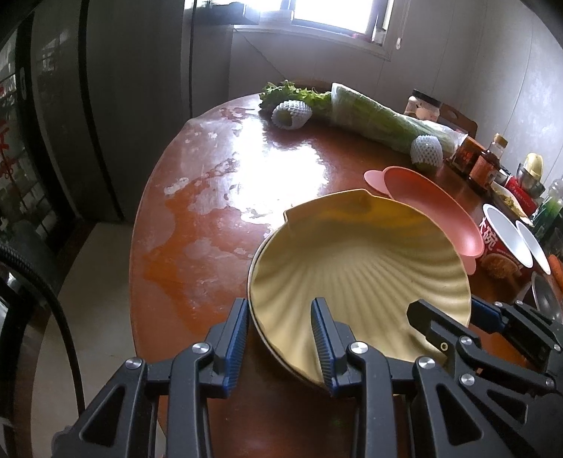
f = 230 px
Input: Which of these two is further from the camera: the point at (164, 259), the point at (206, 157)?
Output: The point at (206, 157).
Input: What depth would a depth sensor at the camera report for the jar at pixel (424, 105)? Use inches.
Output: 18 inches.
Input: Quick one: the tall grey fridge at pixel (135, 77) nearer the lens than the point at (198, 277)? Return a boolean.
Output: False
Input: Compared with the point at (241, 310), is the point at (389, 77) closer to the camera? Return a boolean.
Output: False
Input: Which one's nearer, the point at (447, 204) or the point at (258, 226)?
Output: The point at (258, 226).
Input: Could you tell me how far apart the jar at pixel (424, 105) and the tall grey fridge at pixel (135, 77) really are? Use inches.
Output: 36 inches.
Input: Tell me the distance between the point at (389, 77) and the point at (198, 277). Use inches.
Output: 58 inches.
